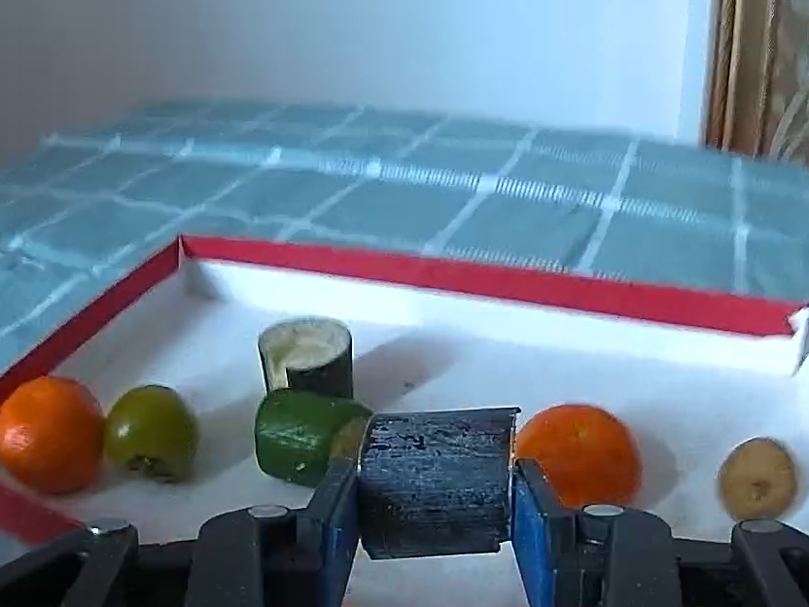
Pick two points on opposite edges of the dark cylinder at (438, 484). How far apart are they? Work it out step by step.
True size ≈ 2.7 cm
Opposite edges: (435, 412), (442, 555)
Size in the image = √((442 − 435)² + (555 − 412)²) = 143 px
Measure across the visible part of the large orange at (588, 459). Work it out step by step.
True size ≈ 4.0 cm
Opposite edges: (542, 412), (628, 499)
Size in the image = √((628 − 542)² + (499 − 412)²) = 122 px
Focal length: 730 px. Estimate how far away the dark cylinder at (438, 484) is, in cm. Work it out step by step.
Distance = focal length × true size / size in the image = 730 × 2.7 / 143 = 13.8 cm
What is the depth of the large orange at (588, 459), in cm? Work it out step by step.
Distance = focal length × true size / size in the image = 730 × 4.0 / 122 = 23.9 cm
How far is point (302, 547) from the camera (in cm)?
9.2
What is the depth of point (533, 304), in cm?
32.6
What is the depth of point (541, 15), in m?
0.84
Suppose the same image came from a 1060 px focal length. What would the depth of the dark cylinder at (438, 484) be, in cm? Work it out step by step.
Distance = focal length × true size / size in the image = 1060 × 2.7 / 143 = 20.0 cm
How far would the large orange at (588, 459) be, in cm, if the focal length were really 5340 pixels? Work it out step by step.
Distance = focal length × true size / size in the image = 5340 × 4.0 / 122 = 175.1 cm
